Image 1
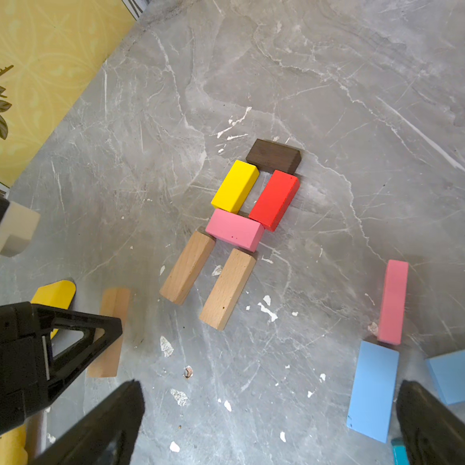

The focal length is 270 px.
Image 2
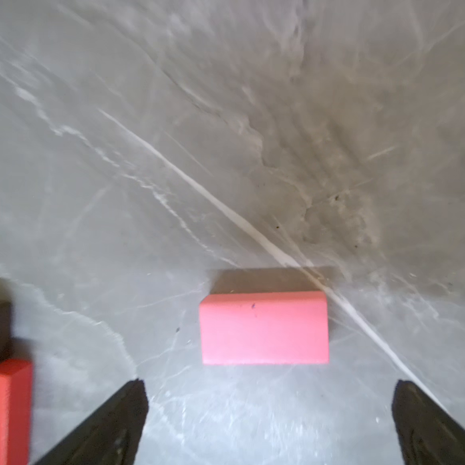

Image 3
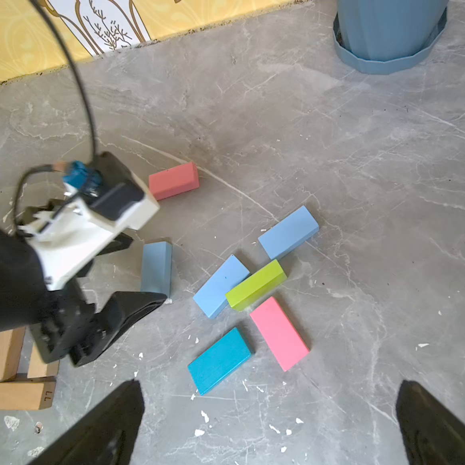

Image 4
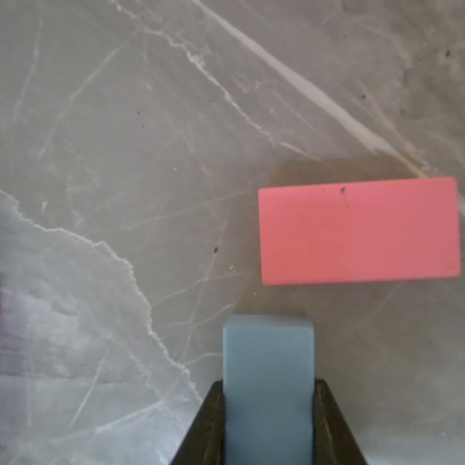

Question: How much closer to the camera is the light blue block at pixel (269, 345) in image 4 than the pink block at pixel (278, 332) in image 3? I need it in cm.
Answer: 17.3 centimetres

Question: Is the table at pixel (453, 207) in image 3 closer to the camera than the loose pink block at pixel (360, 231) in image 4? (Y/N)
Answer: N

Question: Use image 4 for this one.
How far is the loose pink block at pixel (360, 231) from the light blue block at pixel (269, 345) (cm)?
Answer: 4.2 centimetres

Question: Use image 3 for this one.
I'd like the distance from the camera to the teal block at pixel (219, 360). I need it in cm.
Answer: 25.7 centimetres

